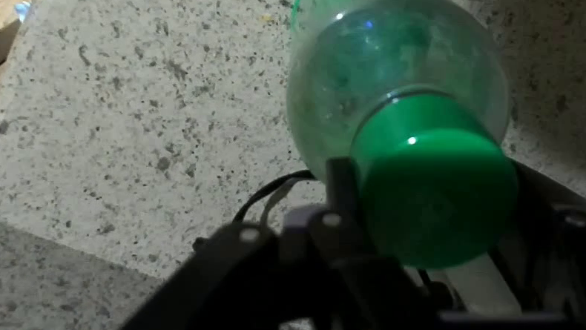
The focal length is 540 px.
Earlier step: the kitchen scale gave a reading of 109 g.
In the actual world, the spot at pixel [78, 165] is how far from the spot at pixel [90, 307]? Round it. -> about 10 centimetres
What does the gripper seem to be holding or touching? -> A clear bottle
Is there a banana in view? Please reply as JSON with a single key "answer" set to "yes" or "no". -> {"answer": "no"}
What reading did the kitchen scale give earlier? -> The kitchen scale read 109 g.
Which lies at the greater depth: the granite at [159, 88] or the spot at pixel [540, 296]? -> the granite at [159, 88]
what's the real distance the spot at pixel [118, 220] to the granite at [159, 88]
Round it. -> about 12 centimetres
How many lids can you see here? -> One
